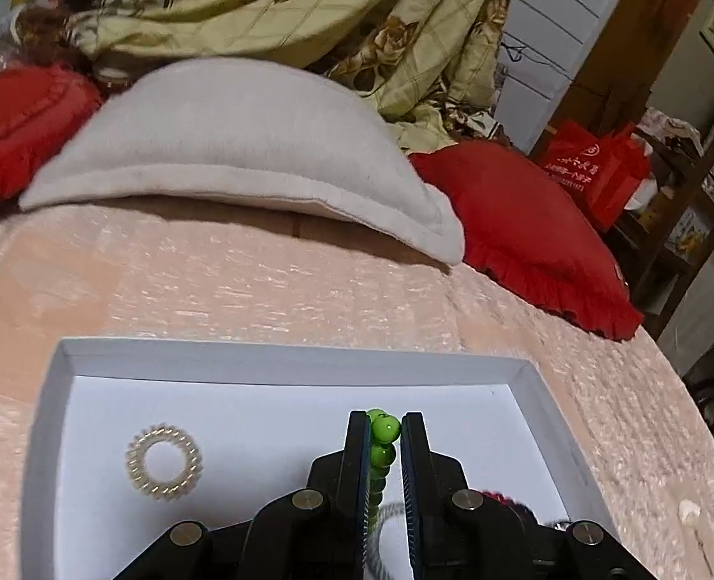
Between the surface at column 110, row 410 and the surface at column 370, row 85, how far is it, in millimeters? Answer in JSON.
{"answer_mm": 875}

Relative to the camera, is the surface at column 370, row 85 farther off than the surface at column 258, row 359? Answer in JSON.
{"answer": true}

When you look at this picture and think about how far things are from the camera, which would you say is nearer, the surface at column 110, row 410 or the surface at column 320, row 542? Answer in JSON.
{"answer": "surface at column 320, row 542"}

Tell me the distance from the viewpoint to the surface at column 185, row 152. Report lengths in millimeters. Answer in JSON.
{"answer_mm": 296}

Kindly provide the distance between the surface at column 185, row 152 and the surface at column 438, row 503. Report lengths in millimeters. Answer in JSON.
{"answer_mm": 320}

What's the depth of the surface at column 438, row 503 in this frame, in millimeters? Answer in JSON.
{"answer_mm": 75}

